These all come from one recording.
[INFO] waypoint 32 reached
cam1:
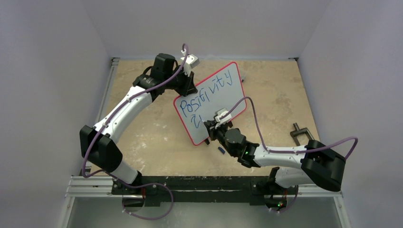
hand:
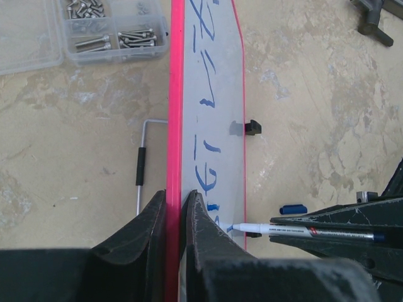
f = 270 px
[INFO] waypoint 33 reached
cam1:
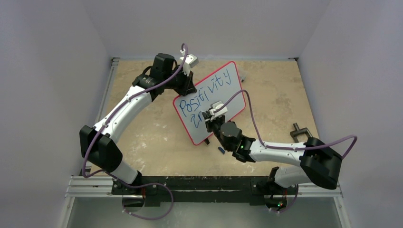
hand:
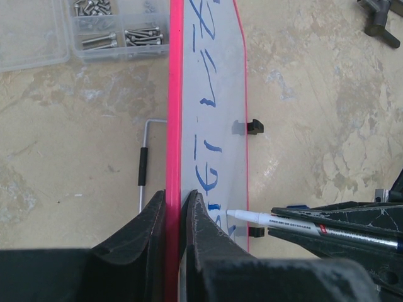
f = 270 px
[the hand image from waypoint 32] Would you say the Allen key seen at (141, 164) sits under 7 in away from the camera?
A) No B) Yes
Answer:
A) No
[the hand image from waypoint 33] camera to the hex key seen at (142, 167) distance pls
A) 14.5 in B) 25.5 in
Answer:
A) 14.5 in
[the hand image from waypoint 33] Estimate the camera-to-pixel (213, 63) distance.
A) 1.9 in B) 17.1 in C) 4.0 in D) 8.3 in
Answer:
D) 8.3 in
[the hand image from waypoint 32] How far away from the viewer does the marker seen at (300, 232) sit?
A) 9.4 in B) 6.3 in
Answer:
A) 9.4 in
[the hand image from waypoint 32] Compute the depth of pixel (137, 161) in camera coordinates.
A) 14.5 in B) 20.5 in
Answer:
A) 14.5 in
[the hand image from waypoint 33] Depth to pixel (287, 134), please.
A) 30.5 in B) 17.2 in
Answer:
B) 17.2 in
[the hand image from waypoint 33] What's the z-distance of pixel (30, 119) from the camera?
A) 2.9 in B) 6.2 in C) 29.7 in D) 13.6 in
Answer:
D) 13.6 in
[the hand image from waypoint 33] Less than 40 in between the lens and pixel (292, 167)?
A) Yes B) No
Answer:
A) Yes
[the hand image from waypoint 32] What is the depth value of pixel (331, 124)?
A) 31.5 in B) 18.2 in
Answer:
B) 18.2 in
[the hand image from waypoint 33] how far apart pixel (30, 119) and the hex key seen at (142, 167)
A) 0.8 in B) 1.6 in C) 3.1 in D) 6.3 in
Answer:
D) 6.3 in
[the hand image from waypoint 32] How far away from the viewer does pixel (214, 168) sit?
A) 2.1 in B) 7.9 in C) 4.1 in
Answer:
B) 7.9 in
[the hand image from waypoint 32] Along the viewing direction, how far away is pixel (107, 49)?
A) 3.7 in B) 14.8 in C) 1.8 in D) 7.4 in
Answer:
B) 14.8 in
